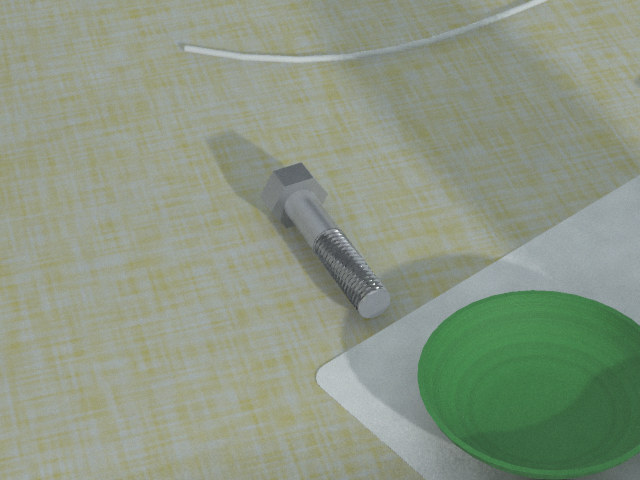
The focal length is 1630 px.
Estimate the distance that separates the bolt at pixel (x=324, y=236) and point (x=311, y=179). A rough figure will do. 4 cm
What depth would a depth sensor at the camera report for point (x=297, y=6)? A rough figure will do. 112 cm
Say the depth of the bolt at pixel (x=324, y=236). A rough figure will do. 90 cm
